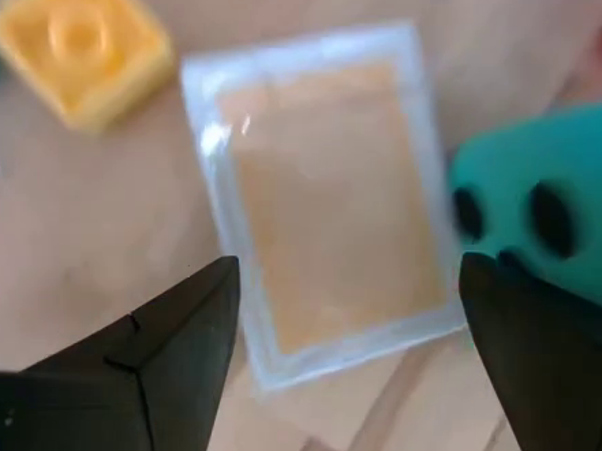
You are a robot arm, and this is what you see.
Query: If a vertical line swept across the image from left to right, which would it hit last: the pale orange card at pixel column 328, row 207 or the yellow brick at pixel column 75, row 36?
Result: the pale orange card
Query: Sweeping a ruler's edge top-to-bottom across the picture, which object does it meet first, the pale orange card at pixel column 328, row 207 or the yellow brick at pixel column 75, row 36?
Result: the yellow brick
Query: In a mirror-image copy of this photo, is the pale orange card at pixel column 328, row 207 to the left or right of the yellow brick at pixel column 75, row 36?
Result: left
